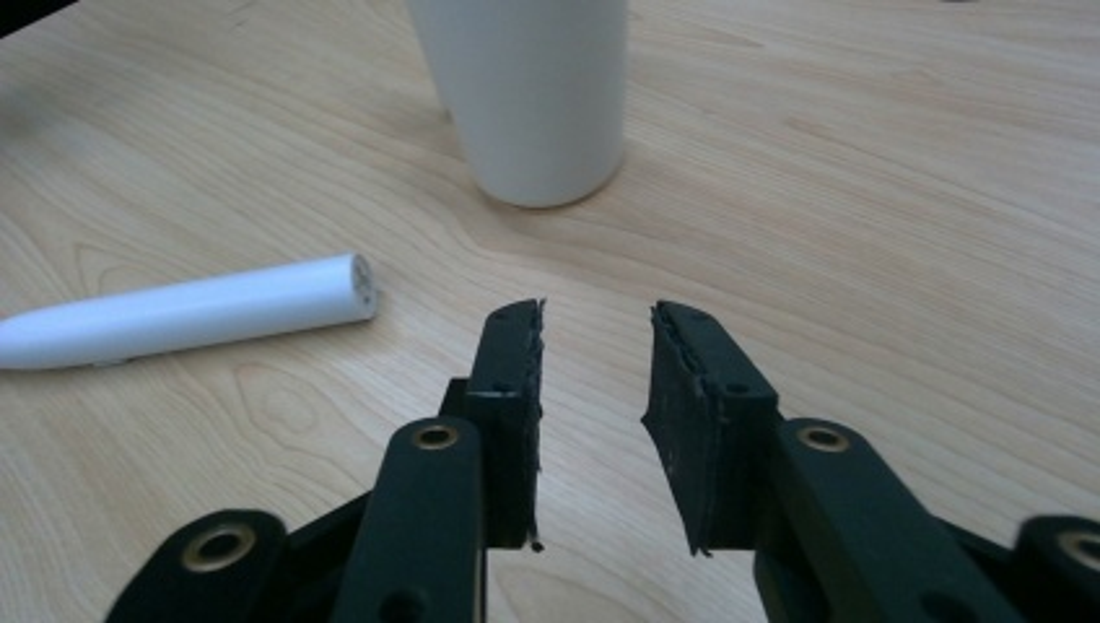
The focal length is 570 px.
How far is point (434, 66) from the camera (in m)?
0.204
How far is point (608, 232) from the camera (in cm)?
22.5
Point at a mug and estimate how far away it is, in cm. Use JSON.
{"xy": [530, 89], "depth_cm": 19.1}
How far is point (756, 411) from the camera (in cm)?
7.4
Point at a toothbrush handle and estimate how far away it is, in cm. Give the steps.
Position in the image: (195, 312)
Endpoints: (181, 284), (192, 345)
Size in the image = sqrt((192 - 181)^2 + (345 - 284)^2) = 62 px
Physical size ≈ 2.3 cm
Depth = focal length * physical size / size in the image = 570 * 2.3 / 62 = 21.1 cm
